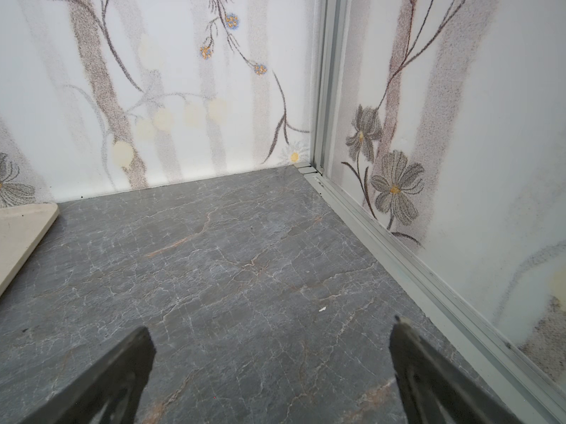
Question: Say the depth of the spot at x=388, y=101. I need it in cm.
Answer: 35.5 centimeters.

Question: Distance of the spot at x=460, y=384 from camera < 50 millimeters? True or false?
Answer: False

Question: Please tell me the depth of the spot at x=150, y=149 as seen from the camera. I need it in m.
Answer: About 0.439 meters from the camera.

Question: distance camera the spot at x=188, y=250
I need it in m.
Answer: Depth: 0.303 meters.

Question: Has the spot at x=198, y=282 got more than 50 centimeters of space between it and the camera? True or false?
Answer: False

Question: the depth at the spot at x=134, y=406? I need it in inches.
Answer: Roughly 3.3 inches.

